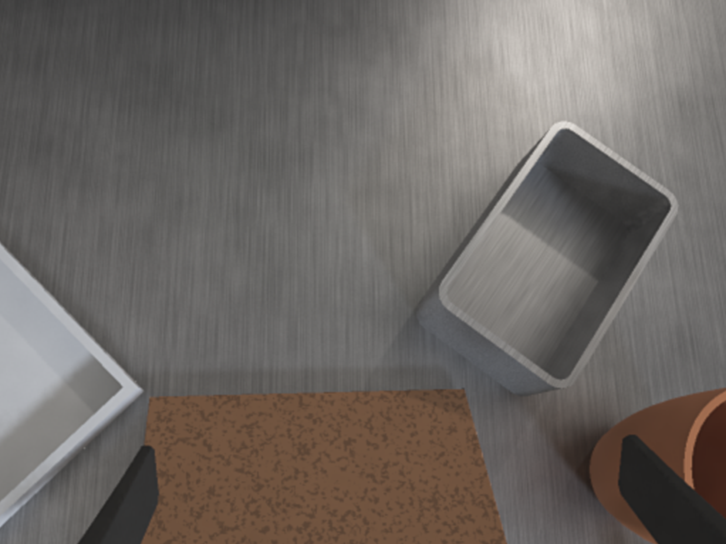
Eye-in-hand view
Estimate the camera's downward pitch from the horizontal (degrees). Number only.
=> 72
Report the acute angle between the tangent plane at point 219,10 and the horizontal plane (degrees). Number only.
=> 0
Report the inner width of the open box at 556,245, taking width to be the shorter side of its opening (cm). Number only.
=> 6.1
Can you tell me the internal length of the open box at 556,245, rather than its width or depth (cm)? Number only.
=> 10.1
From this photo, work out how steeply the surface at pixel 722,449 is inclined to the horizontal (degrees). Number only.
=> 81
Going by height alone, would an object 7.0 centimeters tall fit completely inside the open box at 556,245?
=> no
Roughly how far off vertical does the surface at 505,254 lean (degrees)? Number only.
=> 90
